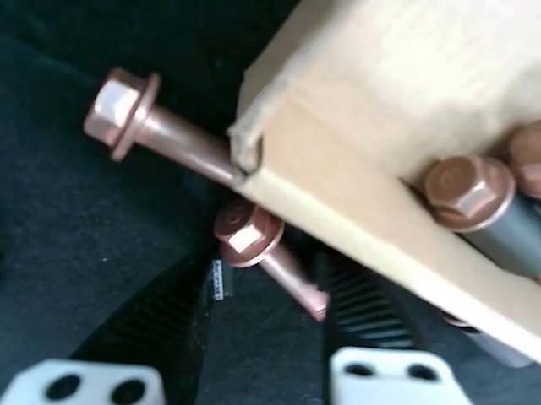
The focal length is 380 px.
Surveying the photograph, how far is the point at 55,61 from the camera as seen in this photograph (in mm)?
97

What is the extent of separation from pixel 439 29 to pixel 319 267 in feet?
0.223

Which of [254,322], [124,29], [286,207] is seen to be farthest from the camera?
[254,322]

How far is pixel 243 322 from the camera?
5.51 inches

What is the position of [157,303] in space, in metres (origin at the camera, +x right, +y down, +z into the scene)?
(-0.026, 0.027, 0.097)

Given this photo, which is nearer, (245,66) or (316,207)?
(316,207)

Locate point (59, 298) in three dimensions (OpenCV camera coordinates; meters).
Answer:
(-0.071, 0.035, 0.135)

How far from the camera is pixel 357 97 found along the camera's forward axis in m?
0.099

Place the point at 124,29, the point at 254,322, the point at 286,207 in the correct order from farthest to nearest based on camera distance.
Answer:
the point at 254,322
the point at 124,29
the point at 286,207

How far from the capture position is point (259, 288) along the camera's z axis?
0.132 metres

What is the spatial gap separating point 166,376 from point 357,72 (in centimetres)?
8.1

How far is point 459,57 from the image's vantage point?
0.094 m

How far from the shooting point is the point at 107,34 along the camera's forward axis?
0.093 m

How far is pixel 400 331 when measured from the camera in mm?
86

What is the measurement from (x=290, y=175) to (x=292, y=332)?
0.093 meters

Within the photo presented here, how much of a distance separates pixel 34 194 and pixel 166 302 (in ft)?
0.181

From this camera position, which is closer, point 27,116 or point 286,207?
point 286,207

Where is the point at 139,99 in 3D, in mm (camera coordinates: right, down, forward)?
(-26, -21, 83)

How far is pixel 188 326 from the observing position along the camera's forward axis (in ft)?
0.304

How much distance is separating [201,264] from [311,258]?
0.118ft

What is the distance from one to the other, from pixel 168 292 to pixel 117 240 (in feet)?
0.106

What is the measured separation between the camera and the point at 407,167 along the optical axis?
0.363 ft

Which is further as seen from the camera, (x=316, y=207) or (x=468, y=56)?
(x=468, y=56)
